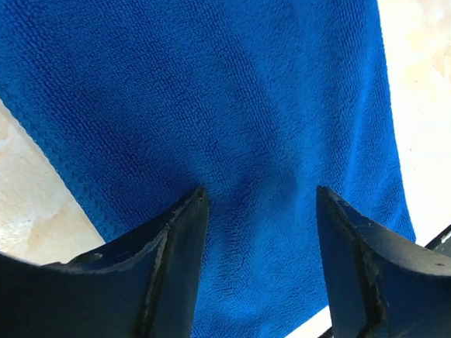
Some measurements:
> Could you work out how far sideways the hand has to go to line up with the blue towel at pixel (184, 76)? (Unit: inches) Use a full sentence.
In the left-right direction, the blue towel is displaced from the claw by 1.2 inches to the left.
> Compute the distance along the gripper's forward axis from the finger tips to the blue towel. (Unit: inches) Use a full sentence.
Depth-wise, along the approach, the blue towel lies in front of the fingers by 1.1 inches.
